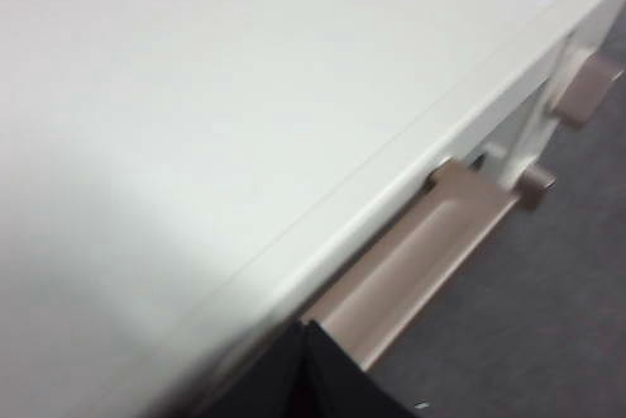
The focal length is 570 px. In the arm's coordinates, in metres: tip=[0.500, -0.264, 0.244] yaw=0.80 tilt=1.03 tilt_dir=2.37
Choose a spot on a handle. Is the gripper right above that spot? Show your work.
Handle: pixel (414, 256)
Where the gripper would land: (307, 391)
Error right in the image: about 0.033 m
Error up in the image: about 0.048 m
Image right, in the arm's axes = (cos(yaw), sin(yaw)) = (cos(0.80), sin(0.80)) = (0.697, 0.717)
Image up, in the arm's axes = (-sin(yaw), cos(yaw)) = (-0.717, 0.697)
Move = error right * image right + error up * image up = 0.033 * (0.697, 0.717) + 0.048 * (-0.717, 0.697) = (-0.011, 0.057) m
Goal = tip + move = (0.500, -0.264) + (-0.011, 0.057) = (0.489, -0.207) m
Length of the move = sqrt((-0.011)^2 + 0.057^2) = 0.058 m
Lined up (within 0.02 m)? 0.058 >= 0.02, so no
